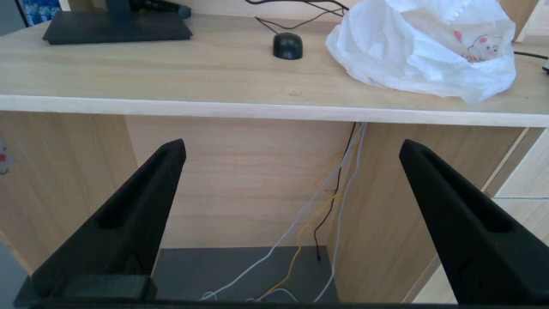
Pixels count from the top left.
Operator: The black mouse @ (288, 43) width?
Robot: about 49 mm
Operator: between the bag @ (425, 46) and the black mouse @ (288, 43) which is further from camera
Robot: the black mouse
